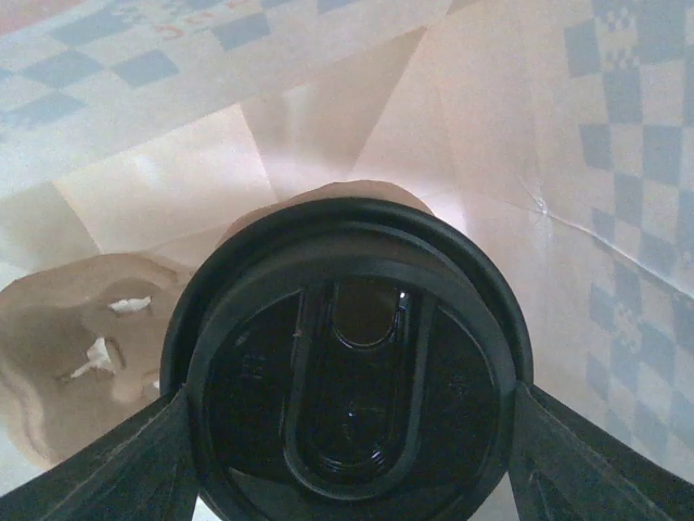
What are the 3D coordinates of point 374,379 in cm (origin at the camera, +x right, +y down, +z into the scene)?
(0.7, 2.4, 8.8)

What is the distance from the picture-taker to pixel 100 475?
0.056 m

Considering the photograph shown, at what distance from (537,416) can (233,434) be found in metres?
0.059

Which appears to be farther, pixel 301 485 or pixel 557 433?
pixel 301 485

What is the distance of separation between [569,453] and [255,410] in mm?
57

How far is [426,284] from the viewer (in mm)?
79

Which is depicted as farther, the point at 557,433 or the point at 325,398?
the point at 325,398

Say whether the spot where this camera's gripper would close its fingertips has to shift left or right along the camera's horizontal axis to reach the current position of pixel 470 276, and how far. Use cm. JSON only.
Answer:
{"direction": "right", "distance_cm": 2.6}

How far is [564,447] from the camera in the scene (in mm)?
64

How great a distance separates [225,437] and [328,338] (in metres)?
0.029

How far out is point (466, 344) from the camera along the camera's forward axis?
0.277 ft

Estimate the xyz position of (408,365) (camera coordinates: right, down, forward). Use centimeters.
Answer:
(1.3, 2.1, 8.5)

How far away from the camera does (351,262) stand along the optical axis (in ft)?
0.256

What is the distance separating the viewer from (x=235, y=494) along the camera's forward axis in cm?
8.6

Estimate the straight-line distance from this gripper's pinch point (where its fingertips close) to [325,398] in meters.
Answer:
0.011

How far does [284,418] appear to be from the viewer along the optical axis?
86 millimetres

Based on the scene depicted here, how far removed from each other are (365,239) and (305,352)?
0.084 ft

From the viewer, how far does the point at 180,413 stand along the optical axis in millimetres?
79

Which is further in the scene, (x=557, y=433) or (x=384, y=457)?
(x=384, y=457)

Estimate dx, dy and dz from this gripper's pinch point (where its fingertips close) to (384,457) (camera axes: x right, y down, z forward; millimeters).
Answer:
(6, 7, -8)

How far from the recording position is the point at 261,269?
8.1 centimetres

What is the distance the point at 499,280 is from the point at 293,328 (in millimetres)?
48

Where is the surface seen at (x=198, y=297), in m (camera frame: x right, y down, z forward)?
(-0.032, 0.008, 0.094)

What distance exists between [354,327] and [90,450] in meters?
0.049
